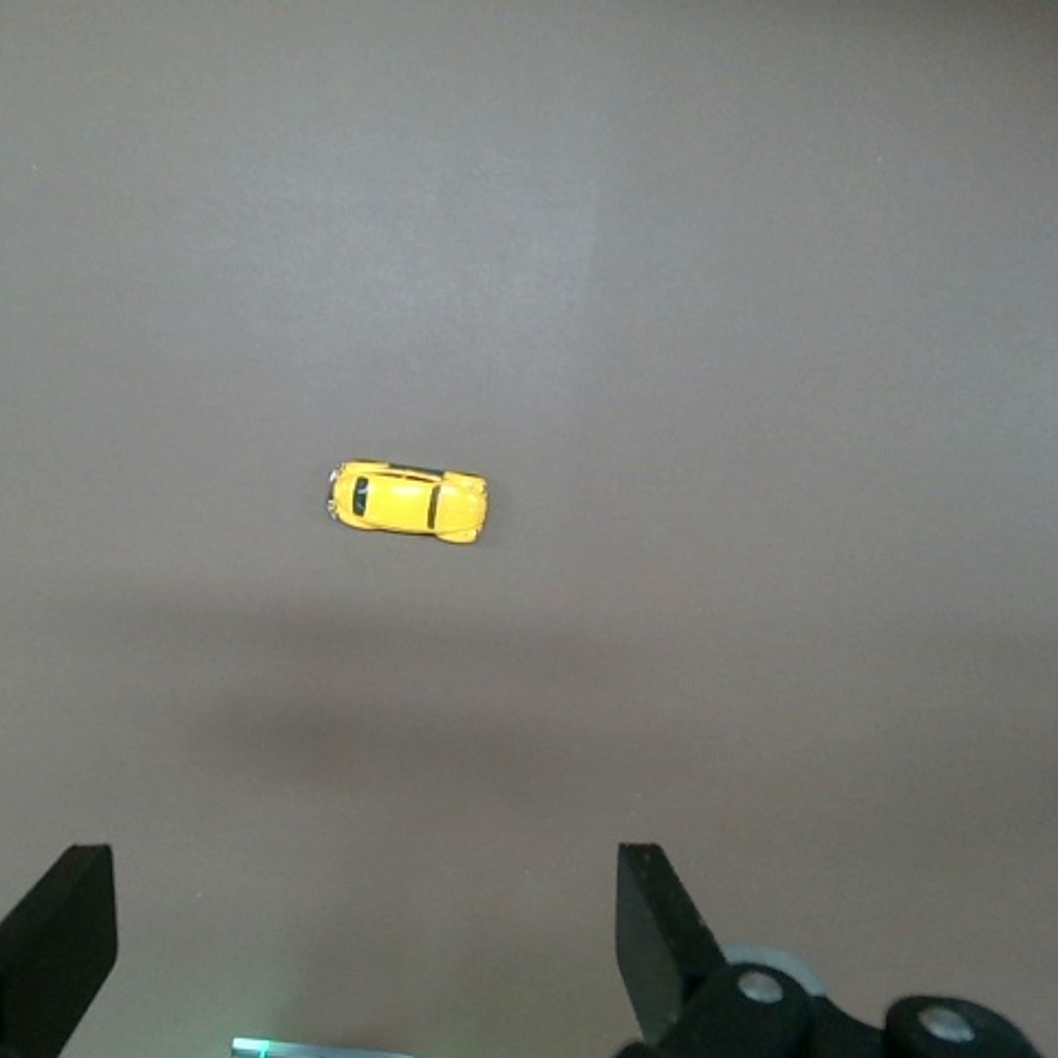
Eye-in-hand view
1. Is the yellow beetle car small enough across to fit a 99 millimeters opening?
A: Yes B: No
A: Yes
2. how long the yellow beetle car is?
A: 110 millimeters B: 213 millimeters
A: 110 millimeters
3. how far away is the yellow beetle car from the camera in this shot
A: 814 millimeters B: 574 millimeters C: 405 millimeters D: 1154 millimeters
B: 574 millimeters
